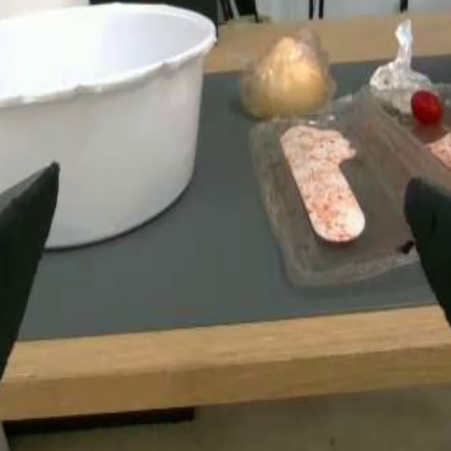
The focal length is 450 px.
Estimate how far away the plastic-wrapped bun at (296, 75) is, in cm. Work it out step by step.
Physical span ~ 8.9 cm
Edges: (241, 94), (327, 65)
Apparent span = sqrt((327 - 241)**2 + (94 - 65)**2) = 91 px
Distance from the camera = focal length * physical span / apparent span = 450 * 8.9 / 91 = 44.0 cm
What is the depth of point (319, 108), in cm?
45.7
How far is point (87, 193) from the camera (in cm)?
29.5
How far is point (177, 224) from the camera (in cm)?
33.2
